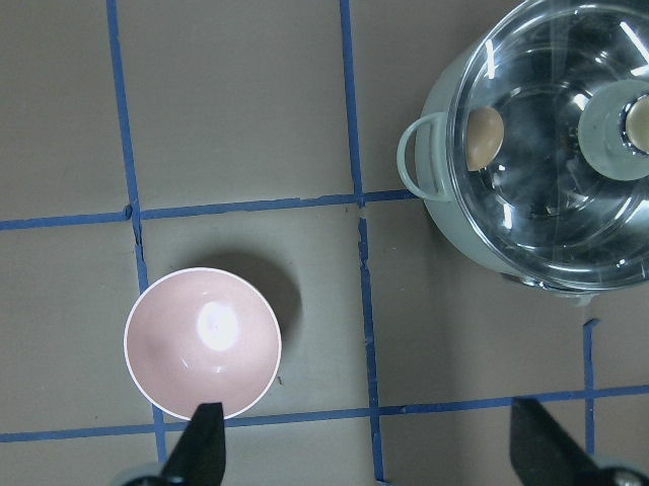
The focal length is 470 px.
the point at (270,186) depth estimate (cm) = 50
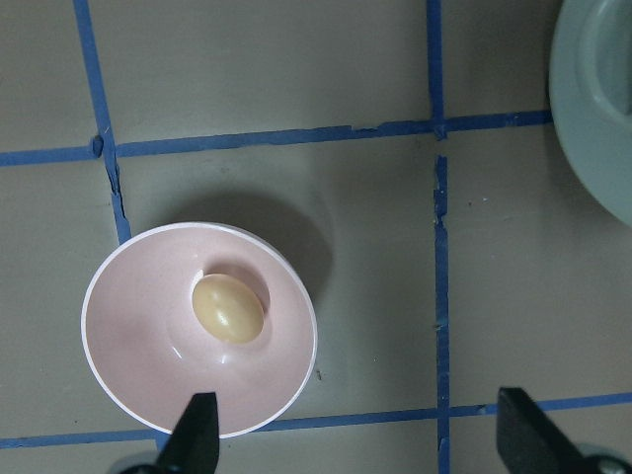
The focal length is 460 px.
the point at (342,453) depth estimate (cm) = 40
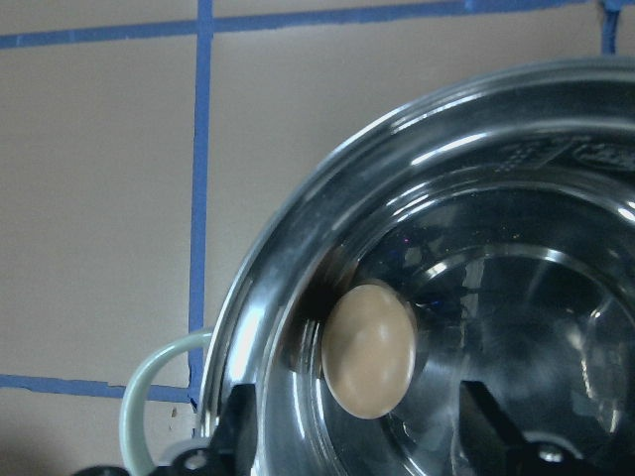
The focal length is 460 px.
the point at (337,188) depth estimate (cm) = 15
